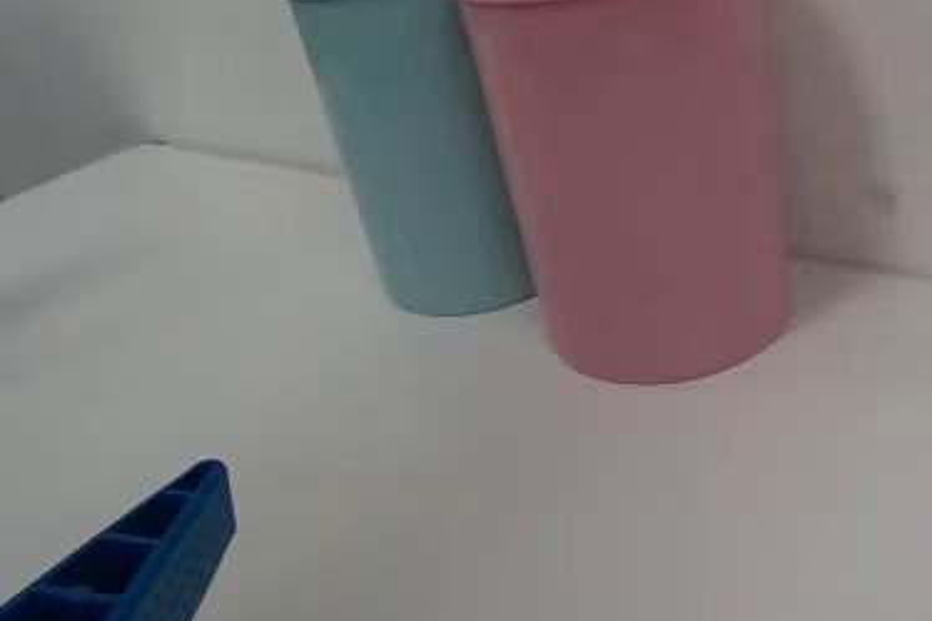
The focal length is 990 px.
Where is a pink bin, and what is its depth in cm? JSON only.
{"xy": [634, 113], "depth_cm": 46.7}
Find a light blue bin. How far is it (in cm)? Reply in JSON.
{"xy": [392, 63], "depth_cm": 56.2}
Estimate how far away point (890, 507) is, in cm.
42.0
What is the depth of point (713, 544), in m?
0.423
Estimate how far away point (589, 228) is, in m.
0.505
